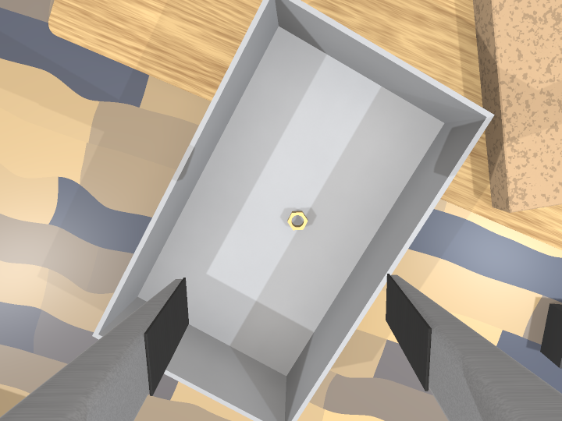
### How far apart are the bin near (272,160) and the surface at (496,132) in real space, point to point? Give it in centimeters.
About 15.1 centimeters, straight-line.

### Which has the larger depth value, the surface at (339,35) or the bin near (272,160)?
The bin near (272,160) is further.

### How far off is the surface at (345,76) from the nut near (302,224)? Give it in centimeters.
~10.8 centimeters

### How far does the surface at (0,178) sit from the surface at (370,26)? Give it in centimeters.
It's about 29.3 centimeters.

